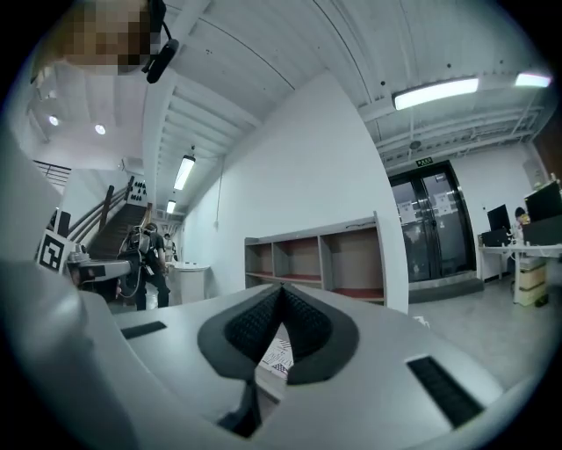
Order the surface at column 163, row 216 and the hutch located at column 315, row 260 by distance to the camera: which is closest?
Answer:
the hutch located at column 315, row 260
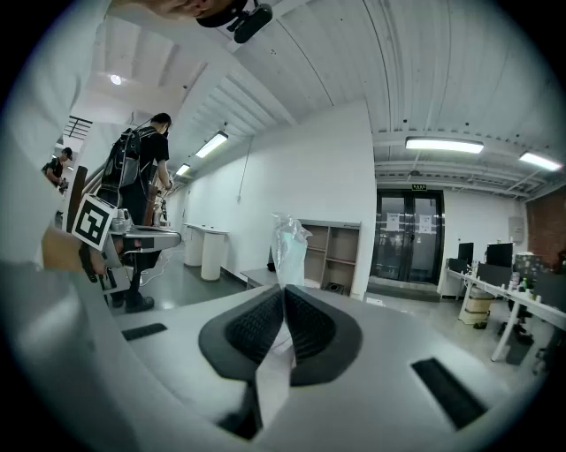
Order the surface at column 296, row 216 and the surface at column 265, row 144 by distance to the camera: which is closest?
Answer:
the surface at column 296, row 216
